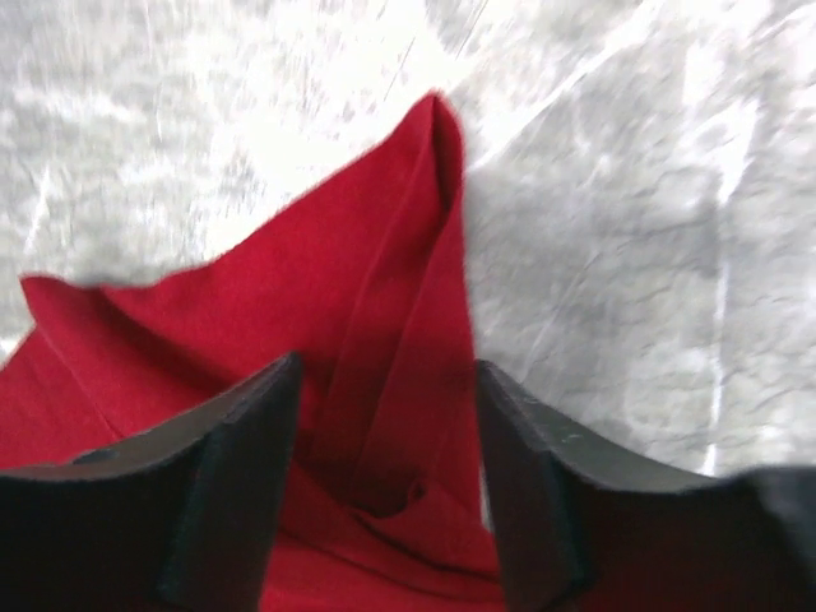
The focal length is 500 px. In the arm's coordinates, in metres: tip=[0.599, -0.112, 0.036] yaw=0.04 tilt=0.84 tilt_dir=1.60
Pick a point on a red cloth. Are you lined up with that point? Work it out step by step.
Red cloth: pixel (397, 255)
Where the gripper would land if lowered vertically: (386, 366)
Offset right in the image ≈ 0.002 m
Offset up in the image ≈ 0.034 m
Image right, in the arm's axes = (cos(yaw), sin(yaw)) = (cos(0.04), sin(0.04)) = (0.999, 0.040)
Image up, in the arm's axes = (-sin(yaw), cos(yaw)) = (-0.040, 0.999)
Move = offset right * image right + offset up * image up = 0.002 * (0.999, 0.040) + 0.034 * (-0.040, 0.999) = (0.001, 0.034) m
Target = tip + move = (0.599, -0.112) + (0.001, 0.034) = (0.600, -0.078) m
Distance to move = sqrt(0.001^2 + 0.034^2) = 0.034 m
Lined up (within 0.02 m)? 0.034 >= 0.02, so no
